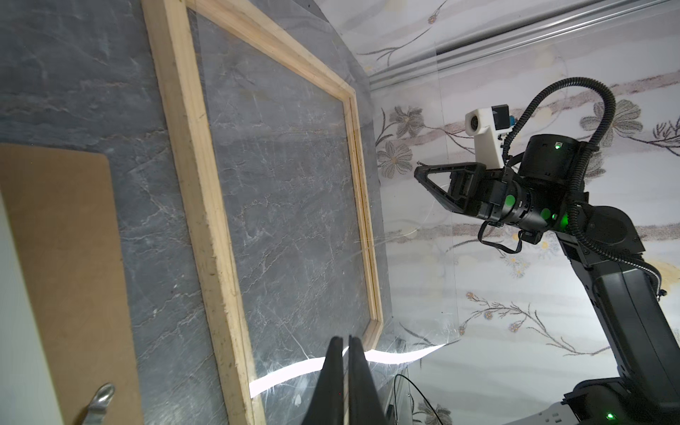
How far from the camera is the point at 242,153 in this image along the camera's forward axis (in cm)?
20.5

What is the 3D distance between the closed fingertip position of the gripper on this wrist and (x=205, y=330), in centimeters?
12.1

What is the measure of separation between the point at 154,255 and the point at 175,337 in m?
0.049

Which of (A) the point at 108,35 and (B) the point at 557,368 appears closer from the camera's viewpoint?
(A) the point at 108,35

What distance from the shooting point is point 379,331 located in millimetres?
461

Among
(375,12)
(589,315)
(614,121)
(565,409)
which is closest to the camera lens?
(565,409)

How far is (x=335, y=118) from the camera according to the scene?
399 mm

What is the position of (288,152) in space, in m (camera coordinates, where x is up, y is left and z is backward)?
(0.061, 0.066, -0.267)

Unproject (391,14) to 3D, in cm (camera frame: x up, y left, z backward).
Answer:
(36.4, -8.7, -47.1)

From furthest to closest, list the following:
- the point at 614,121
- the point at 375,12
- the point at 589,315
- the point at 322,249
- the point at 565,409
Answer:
the point at 589,315
the point at 614,121
the point at 375,12
the point at 565,409
the point at 322,249

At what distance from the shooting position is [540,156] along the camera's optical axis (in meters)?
0.323

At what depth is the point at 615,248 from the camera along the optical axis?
281 mm

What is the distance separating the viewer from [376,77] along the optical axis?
67.2cm

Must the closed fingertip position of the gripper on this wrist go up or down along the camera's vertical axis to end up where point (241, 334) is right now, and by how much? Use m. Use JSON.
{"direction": "down", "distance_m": 0.033}

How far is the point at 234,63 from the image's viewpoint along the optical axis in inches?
8.07

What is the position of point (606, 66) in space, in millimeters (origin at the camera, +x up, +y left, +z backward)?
(293, -561, -513)

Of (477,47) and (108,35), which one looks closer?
(108,35)

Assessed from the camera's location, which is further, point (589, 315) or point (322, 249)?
point (589, 315)

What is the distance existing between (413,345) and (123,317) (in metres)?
0.763

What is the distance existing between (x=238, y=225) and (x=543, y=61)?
73.6 cm

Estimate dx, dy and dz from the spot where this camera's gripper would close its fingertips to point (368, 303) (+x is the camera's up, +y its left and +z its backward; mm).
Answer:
(-121, -41, -373)

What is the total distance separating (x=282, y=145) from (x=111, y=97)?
0.144m

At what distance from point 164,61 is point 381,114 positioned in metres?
0.622

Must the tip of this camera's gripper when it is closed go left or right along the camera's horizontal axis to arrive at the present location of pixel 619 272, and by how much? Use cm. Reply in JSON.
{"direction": "right", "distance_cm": 32.9}

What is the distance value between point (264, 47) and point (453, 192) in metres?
0.281

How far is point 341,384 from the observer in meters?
0.068

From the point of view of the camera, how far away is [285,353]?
9.24 inches
